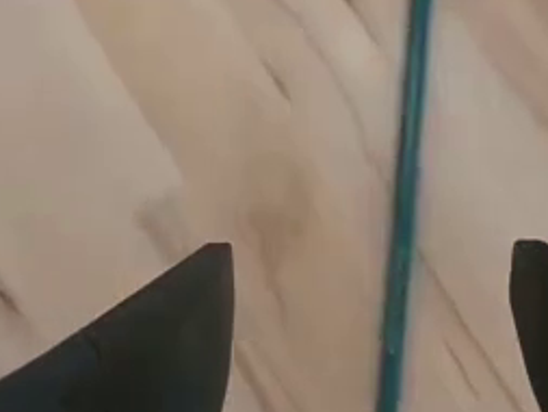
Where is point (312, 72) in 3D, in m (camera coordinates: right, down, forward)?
(0.013, -0.045, 0.235)

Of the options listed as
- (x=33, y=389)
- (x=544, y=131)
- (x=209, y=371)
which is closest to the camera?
(x=33, y=389)

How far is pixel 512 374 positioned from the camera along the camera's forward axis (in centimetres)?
22.9

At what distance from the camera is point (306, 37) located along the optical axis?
235mm

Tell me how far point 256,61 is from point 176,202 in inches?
2.15

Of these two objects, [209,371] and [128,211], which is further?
[128,211]

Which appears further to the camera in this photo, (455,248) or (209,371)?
(455,248)

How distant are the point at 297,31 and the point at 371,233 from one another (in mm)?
72

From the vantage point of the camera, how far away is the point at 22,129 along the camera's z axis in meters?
0.243

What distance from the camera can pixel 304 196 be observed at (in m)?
0.235

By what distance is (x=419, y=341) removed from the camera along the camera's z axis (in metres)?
0.232

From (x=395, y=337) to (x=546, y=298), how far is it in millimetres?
143

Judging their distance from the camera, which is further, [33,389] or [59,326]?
[59,326]

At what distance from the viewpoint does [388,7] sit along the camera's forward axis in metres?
0.233

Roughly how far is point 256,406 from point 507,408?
81 millimetres

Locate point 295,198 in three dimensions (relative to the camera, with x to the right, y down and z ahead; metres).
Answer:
(0.008, -0.003, 0.235)

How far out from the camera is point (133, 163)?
9.45 inches

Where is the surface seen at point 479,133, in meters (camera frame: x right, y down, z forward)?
(0.069, -0.024, 0.230)

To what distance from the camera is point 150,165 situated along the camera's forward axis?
24.0 centimetres

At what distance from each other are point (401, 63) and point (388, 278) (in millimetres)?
72

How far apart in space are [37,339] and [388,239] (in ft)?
0.399

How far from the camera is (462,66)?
0.231 m

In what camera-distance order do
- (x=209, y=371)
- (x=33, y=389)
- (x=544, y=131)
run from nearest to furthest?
(x=33, y=389) → (x=209, y=371) → (x=544, y=131)
